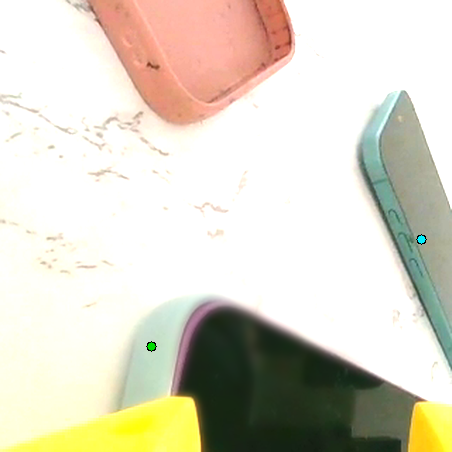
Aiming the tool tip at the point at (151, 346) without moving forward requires 0.030 m left and 0.005 m up.
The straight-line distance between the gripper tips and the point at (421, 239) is 0.168 m.
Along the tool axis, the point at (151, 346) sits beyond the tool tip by 0.015 m.
